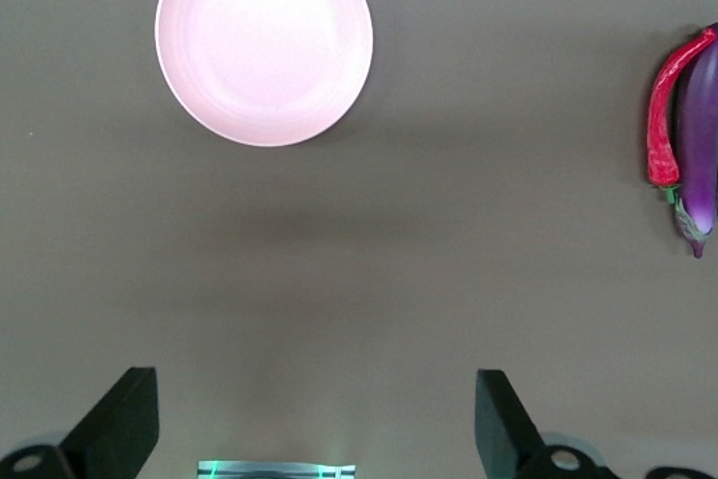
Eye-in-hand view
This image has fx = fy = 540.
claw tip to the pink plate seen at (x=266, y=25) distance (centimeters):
40.9
